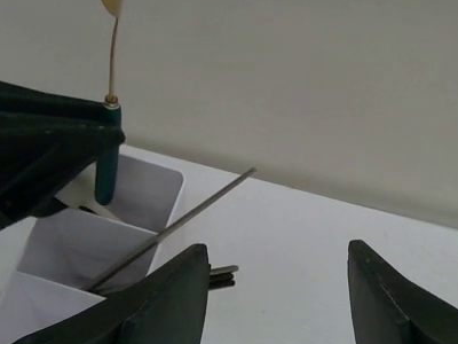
[request] left or right of the jaws: the organizer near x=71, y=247
Use a full sentence.
[reply] In this image, the organizer sits on the gripper's left.
[request] What is the projected distance from the fingertips to the organizer along the approach direction? (Unit: mm) Use a full sentence.
[reply] Moving straight along its axis, the tool tip reaches the level of the organizer after 119 mm.
